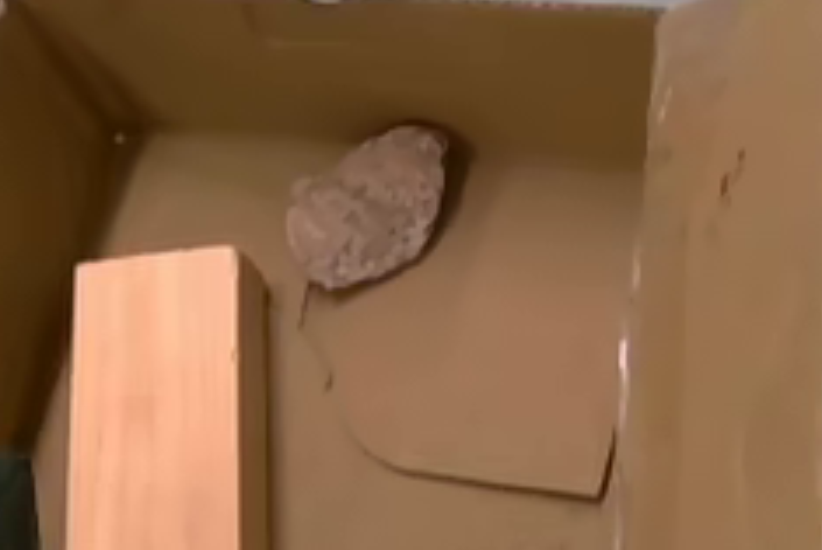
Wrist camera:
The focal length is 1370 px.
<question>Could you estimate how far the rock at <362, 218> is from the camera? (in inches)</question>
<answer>18.8 in</answer>
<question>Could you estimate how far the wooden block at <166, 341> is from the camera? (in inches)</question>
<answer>17.8 in</answer>
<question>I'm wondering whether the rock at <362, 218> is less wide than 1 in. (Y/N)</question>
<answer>N</answer>
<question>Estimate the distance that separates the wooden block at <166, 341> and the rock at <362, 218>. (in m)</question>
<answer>0.081 m</answer>
